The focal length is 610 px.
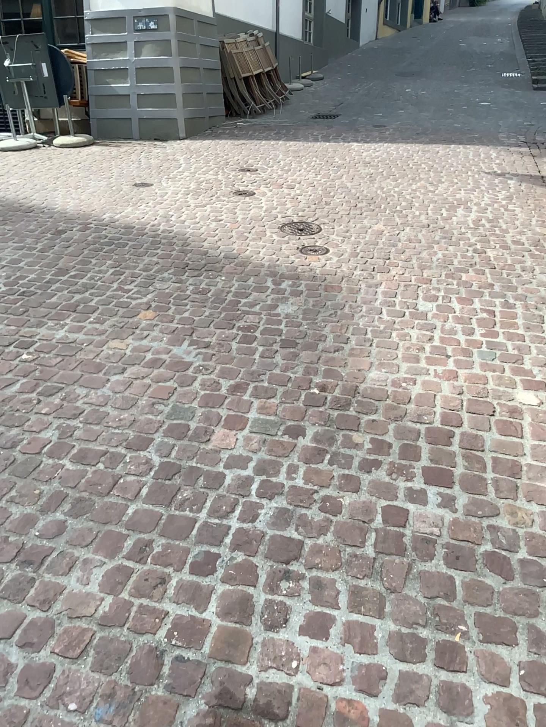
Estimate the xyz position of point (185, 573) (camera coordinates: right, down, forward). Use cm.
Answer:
(-24, 61, 169)

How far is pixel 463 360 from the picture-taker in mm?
2760

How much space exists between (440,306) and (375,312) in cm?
37

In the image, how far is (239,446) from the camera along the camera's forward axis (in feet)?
7.27

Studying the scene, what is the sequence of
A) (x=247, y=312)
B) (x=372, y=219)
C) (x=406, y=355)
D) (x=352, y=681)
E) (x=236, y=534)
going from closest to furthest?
(x=352, y=681), (x=236, y=534), (x=406, y=355), (x=247, y=312), (x=372, y=219)

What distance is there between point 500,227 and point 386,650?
141 inches

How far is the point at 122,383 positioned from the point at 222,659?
137 cm

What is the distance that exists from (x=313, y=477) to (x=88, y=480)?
757 mm

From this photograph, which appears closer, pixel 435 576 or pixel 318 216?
pixel 435 576

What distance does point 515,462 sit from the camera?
213cm

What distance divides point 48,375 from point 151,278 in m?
1.13

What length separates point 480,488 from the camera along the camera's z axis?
6.61 ft

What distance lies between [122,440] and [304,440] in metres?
0.67

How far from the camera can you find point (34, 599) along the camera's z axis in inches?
63.8

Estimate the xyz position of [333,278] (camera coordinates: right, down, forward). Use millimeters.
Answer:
(361, -459, 3592)

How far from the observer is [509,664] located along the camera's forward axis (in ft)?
4.84

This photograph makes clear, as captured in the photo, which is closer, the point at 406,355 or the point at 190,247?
the point at 406,355

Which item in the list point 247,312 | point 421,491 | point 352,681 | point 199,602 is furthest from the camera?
point 247,312

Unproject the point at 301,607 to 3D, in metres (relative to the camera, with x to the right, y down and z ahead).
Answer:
(0.08, 0.67, 1.60)

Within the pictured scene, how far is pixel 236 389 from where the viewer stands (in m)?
2.55

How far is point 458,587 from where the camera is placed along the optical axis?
1.67m

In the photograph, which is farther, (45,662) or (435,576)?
(435,576)

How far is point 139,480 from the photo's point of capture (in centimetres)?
204
